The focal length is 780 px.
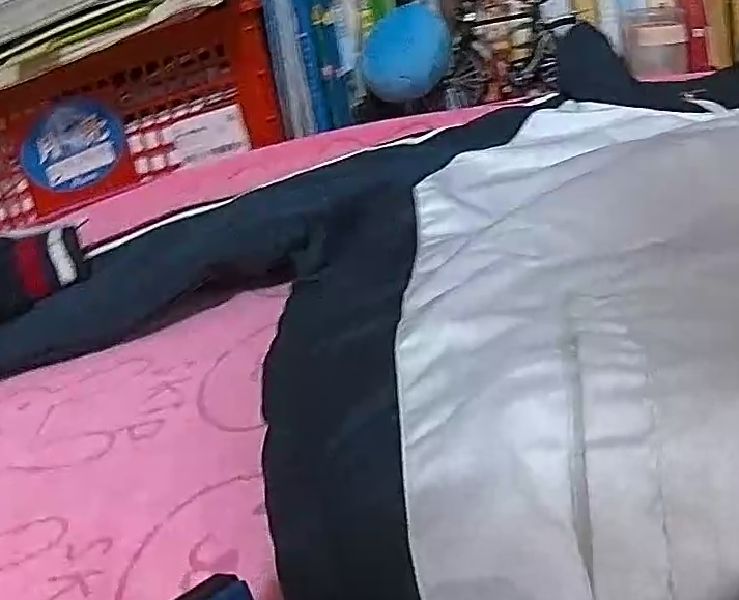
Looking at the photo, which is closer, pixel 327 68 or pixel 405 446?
pixel 405 446

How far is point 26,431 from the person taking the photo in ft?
0.947

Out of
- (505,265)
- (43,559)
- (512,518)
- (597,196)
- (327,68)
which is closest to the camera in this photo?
(512,518)

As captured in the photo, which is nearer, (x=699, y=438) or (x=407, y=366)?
(x=699, y=438)

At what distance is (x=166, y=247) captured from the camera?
42.7cm

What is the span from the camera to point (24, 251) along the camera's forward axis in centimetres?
44.4

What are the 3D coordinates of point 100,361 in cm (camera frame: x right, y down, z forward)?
(-12.0, 2.4, 32.8)

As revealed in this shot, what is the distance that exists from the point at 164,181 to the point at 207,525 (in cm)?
43.6

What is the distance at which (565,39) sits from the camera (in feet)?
1.717

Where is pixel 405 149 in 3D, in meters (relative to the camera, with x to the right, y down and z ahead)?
(0.020, -0.092, 0.470)

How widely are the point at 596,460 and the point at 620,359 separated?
0.040m

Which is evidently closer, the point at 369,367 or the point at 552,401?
the point at 552,401

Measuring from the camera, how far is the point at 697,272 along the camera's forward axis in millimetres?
232

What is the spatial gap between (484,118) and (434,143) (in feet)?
0.144

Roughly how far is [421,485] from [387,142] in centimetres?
37.2

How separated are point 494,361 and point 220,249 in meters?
0.202

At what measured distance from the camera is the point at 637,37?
58.9 centimetres

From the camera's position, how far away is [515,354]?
206 mm

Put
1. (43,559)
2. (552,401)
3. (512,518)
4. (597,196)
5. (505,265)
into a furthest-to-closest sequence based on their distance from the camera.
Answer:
(597,196)
(505,265)
(43,559)
(552,401)
(512,518)

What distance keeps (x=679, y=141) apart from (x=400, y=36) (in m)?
0.280

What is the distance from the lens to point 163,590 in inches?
7.35

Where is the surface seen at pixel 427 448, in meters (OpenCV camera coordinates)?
(0.014, 0.036, 0.185)

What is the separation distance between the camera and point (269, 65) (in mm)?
588
